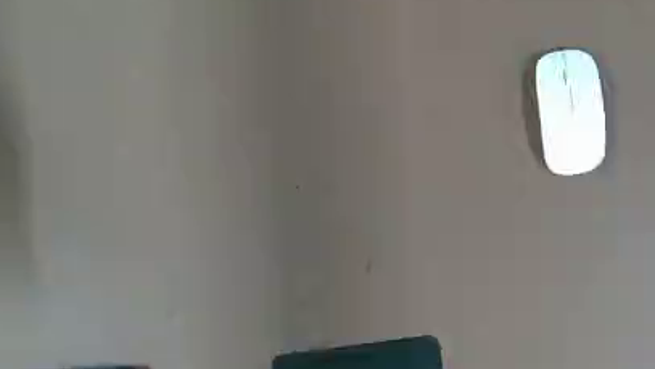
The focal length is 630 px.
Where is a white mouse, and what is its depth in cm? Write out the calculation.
Pixel: (567, 81)
Opposite edges: (564, 49), (578, 172)
Apparent span = √((578 - 564)² + (172 - 49)²) = 124 px
Physical span ≈ 11.1 cm
Depth = focal length × physical span / apparent span = 630 × 11.1 / 124 = 56.4 cm
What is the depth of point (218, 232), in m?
0.590
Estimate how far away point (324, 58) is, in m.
0.575
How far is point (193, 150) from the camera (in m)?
0.584
